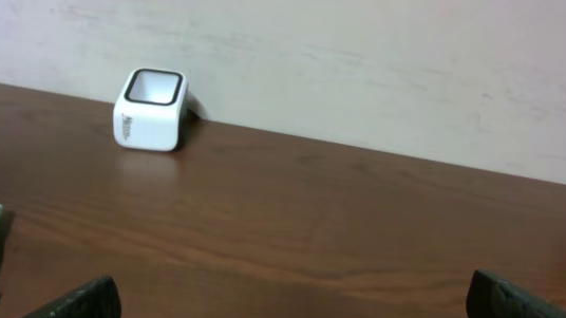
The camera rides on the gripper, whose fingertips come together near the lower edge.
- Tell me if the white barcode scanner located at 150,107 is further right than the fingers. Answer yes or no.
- No.
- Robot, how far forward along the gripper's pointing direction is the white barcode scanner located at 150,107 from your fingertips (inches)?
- 15.1 in ahead.
